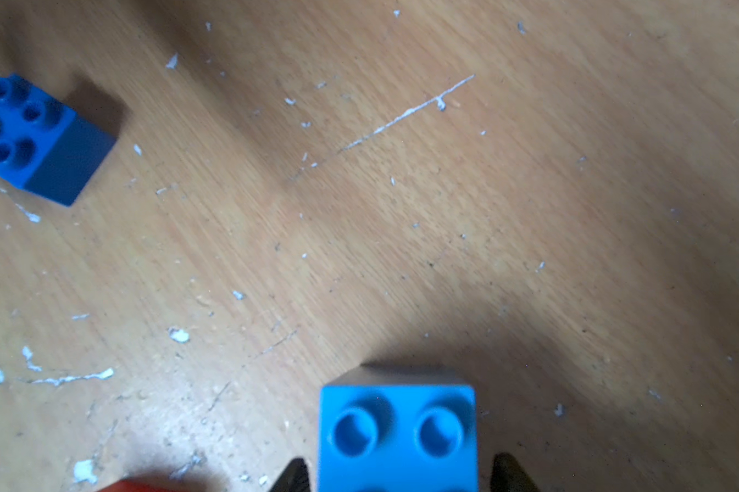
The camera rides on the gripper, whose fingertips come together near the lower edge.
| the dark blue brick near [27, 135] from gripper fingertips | 16 cm. |
